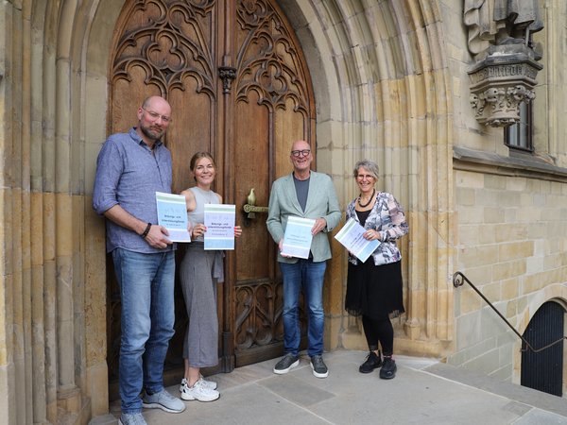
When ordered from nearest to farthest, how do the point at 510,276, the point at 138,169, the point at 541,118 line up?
1. the point at 138,169
2. the point at 510,276
3. the point at 541,118

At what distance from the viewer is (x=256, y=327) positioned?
3746mm

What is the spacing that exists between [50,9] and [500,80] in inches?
147

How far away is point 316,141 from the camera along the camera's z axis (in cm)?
417

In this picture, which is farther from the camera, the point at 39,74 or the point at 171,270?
the point at 171,270

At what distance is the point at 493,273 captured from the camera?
470cm

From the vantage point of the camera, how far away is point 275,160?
12.6 feet

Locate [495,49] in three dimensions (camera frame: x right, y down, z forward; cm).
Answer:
(205, -157, 429)

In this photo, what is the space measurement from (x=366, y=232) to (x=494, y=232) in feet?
7.35

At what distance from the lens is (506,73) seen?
4152mm

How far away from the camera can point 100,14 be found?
110 inches

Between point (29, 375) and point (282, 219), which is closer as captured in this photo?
point (29, 375)

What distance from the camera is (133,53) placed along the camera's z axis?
3.04m

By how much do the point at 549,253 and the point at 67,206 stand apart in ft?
18.8

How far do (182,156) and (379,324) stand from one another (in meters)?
1.92

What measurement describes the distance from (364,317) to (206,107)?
6.69 ft

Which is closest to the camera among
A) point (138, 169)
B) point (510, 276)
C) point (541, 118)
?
point (138, 169)

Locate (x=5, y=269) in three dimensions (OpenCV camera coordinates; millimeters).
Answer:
(-1224, 251, 1953)

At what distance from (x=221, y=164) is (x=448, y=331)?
2.44m

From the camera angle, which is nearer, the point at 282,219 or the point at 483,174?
the point at 282,219

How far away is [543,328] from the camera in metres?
6.09

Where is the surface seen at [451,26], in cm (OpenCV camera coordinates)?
(160, -177, 423)

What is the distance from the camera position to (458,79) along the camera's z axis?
4273mm
